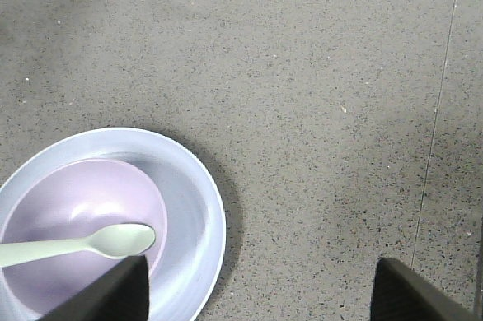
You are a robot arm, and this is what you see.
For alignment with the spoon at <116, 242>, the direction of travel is left.
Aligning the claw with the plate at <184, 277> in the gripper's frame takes 6.9 cm left and 13.5 cm down.
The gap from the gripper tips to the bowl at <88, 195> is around 30.8 cm.
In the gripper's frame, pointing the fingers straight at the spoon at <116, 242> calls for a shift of 12.9 cm left and 10.7 cm down.
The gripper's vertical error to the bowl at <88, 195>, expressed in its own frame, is 7.5 cm down.
